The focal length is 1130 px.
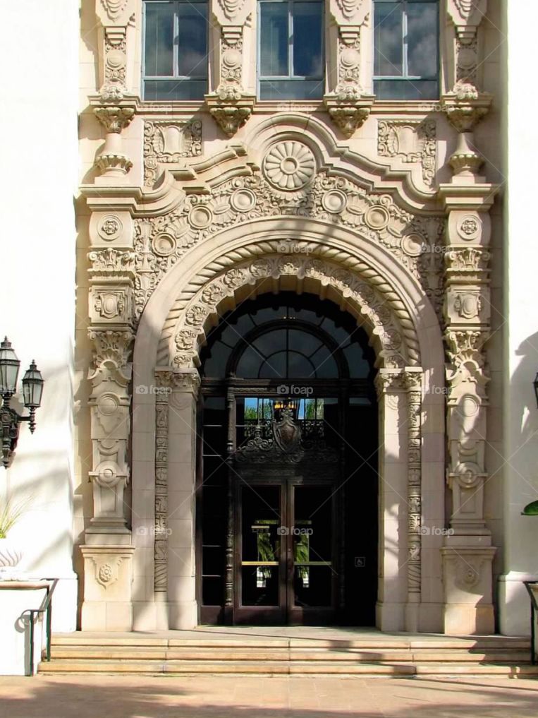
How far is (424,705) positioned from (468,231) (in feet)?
23.3

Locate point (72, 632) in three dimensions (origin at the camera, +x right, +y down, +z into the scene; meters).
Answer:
(-2.67, 3.72, 15.50)

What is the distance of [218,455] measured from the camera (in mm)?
17461

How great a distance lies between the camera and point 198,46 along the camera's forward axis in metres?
17.3

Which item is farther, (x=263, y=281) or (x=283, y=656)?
(x=263, y=281)

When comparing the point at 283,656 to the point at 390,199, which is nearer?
the point at 283,656

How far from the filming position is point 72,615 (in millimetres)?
15633

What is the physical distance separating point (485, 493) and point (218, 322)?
481 centimetres

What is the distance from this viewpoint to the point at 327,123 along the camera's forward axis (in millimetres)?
16867

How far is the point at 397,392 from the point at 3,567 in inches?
237

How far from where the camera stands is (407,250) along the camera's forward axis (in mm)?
16652

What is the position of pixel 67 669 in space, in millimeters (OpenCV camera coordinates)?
(-2481, 3818, 13993)

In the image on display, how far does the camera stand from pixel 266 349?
17.8m

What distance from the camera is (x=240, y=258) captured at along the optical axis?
657 inches

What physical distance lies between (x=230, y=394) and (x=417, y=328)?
311 cm

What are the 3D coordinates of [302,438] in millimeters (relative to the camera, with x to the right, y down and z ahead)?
(524, 1223, 17538)

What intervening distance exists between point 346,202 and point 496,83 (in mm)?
2841

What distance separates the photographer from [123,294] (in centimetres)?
1641

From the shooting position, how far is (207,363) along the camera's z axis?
58.4 ft

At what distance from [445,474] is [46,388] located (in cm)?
576
